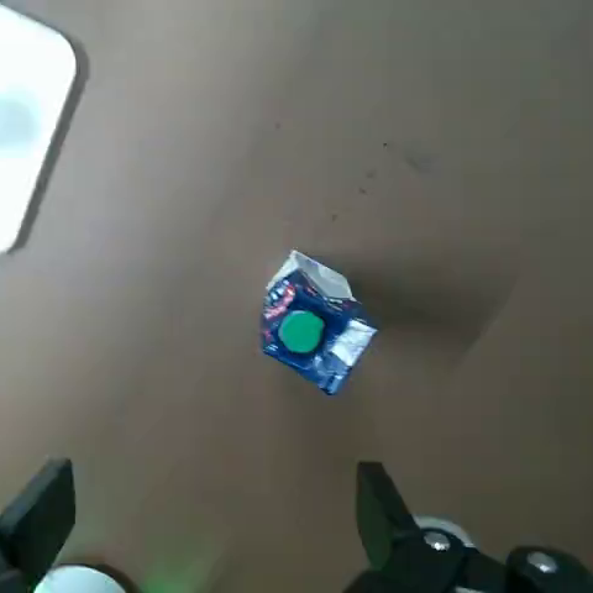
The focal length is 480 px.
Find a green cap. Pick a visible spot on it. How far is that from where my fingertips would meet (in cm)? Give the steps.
Where the fingertips would meet: pixel (218, 466), depth ≈ 15.6 cm
Green cap: pixel (302, 326), depth ≈ 38.7 cm
Ahead = object depth - fingertip depth = 38.7 - 15.6 = 23.1 cm
Right of the fingertips ≈ 5.5 cm
Down from the fingertips ≈ -3.2 cm
Total distance = √(ahead² + right² + down²) = √(23.1² + 5.5² + (-3.2)²) = 24.0 cm
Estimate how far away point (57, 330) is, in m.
0.60
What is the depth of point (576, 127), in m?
0.52
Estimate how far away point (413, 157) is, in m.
0.53
